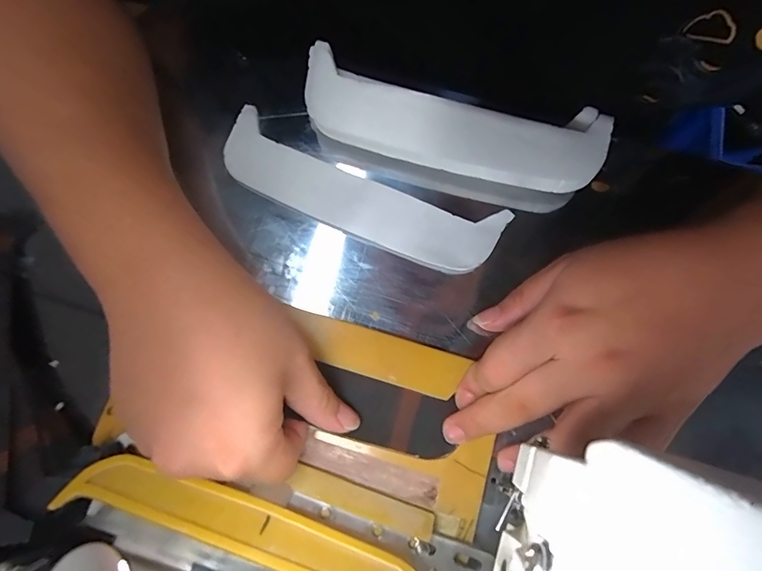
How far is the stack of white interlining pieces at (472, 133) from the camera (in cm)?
28.3
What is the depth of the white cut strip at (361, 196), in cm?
29.1
